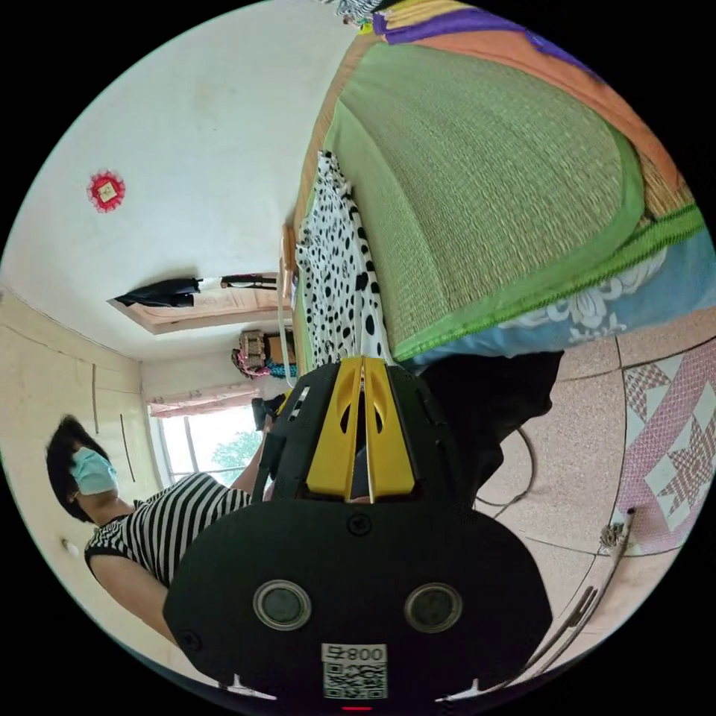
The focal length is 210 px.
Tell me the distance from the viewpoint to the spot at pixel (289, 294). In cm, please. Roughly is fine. 117 centimetres
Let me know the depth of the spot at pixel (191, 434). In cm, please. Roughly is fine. 273 centimetres
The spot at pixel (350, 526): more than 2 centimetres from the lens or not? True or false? True
